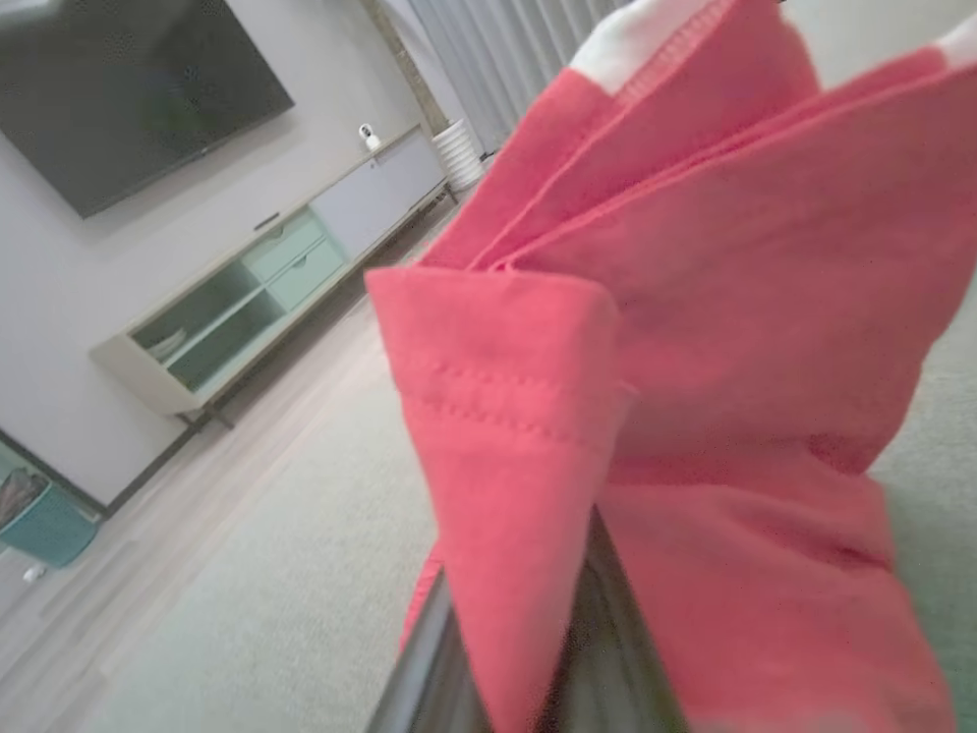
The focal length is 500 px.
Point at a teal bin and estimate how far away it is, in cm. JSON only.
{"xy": [44, 519], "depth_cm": 168.0}
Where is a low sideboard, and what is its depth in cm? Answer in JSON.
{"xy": [273, 294], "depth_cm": 213.3}
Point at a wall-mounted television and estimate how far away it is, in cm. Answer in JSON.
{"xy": [98, 91], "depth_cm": 188.8}
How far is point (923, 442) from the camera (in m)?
0.189
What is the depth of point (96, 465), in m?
1.853
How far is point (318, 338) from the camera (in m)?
2.321
